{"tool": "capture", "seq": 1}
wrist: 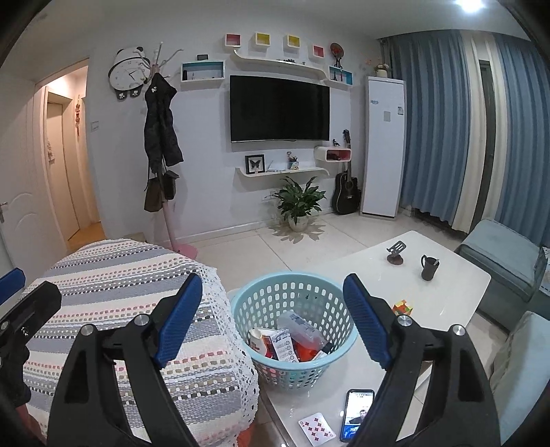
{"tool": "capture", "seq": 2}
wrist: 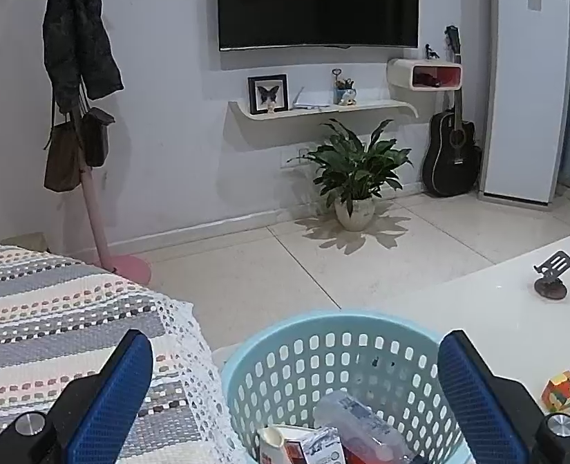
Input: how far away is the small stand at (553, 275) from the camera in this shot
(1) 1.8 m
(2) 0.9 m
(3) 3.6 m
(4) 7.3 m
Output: 2
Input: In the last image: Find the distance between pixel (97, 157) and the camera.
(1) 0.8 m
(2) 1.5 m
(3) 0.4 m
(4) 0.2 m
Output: 2
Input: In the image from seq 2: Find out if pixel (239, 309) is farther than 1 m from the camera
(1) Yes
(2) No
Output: 1
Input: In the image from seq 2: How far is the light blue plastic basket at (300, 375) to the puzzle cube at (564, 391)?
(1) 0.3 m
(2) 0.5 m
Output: 2
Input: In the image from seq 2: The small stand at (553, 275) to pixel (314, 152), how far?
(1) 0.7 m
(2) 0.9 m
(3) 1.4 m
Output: 3
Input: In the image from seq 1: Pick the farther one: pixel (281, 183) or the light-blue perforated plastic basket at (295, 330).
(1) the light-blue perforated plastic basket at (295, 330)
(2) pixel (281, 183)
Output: 2
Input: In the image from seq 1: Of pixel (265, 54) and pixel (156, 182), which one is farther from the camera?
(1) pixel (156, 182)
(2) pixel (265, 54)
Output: 2
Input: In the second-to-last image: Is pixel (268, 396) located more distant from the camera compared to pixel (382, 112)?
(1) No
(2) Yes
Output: 1
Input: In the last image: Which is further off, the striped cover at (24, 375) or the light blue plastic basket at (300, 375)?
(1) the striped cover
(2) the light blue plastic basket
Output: 2
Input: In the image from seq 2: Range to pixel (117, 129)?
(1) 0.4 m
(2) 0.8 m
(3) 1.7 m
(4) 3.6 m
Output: 3
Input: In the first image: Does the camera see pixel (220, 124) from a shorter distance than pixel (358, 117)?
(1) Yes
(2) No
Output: 1
